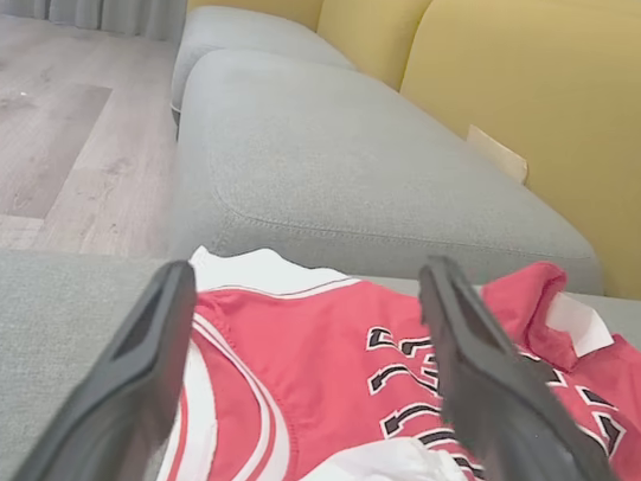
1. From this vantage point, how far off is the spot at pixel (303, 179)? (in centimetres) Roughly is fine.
Somewhere near 72 centimetres.
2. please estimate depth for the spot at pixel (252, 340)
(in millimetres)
Around 352 millimetres.
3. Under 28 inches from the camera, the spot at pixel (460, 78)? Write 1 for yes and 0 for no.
0
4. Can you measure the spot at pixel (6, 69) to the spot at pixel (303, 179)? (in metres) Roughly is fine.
Estimated: 1.98 metres.
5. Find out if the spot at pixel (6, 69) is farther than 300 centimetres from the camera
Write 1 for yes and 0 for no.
0
